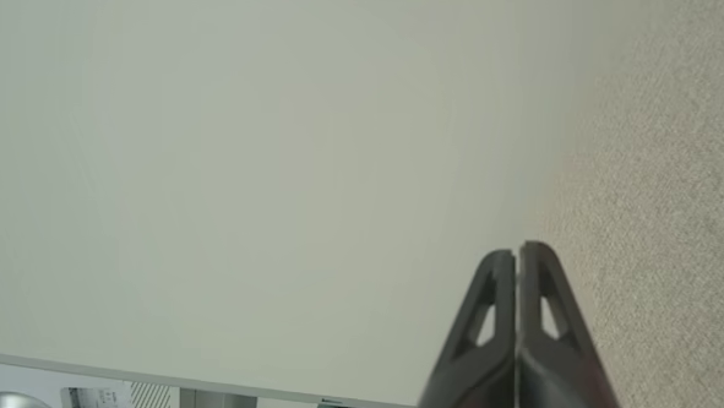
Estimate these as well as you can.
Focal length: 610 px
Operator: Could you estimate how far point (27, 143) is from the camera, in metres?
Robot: About 0.806 m.
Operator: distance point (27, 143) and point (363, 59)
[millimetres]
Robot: The distance is about 408 mm.
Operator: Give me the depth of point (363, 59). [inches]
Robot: 28.0 in from the camera.
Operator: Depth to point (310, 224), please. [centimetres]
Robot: Approximately 83.8 cm.
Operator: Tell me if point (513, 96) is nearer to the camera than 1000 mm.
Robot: yes
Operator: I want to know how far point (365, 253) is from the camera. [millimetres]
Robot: I'd say 854 mm.
